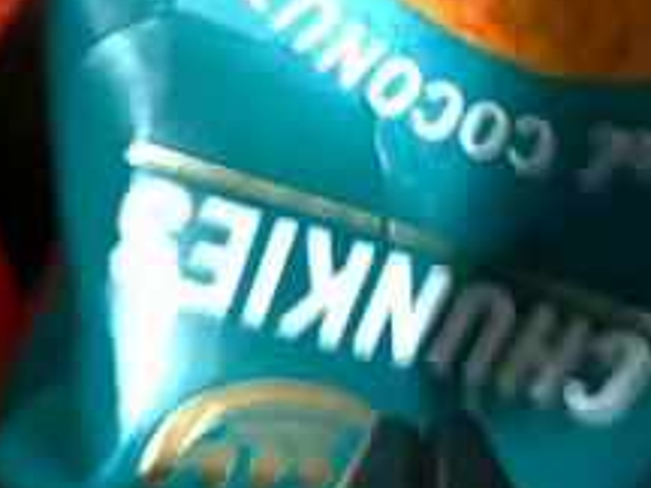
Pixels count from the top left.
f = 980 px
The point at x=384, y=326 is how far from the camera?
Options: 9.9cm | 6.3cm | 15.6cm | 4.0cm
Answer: 9.9cm
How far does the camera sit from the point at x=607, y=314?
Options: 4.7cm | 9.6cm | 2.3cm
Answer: 9.6cm
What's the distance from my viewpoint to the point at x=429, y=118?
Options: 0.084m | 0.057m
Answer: 0.084m
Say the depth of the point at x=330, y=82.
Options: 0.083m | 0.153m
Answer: 0.083m
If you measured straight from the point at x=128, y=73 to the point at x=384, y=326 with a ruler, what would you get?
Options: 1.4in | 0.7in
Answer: 1.4in
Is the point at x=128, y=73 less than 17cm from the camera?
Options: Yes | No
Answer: Yes
